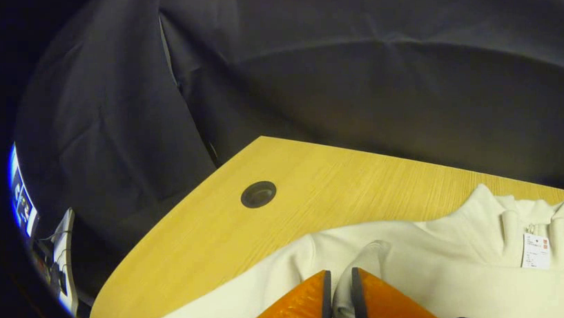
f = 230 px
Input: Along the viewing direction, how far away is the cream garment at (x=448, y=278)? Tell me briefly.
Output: 116 millimetres from the camera.
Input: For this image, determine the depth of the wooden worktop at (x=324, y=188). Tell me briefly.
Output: The wooden worktop at (x=324, y=188) sits about 287 millimetres away.
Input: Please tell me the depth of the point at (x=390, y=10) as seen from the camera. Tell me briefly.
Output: The camera is 184 millimetres from the point at (x=390, y=10).
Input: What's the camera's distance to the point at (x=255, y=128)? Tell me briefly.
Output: Somewhere near 510 millimetres.
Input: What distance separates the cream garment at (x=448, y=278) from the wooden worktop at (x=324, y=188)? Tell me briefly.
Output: About 198 millimetres apart.
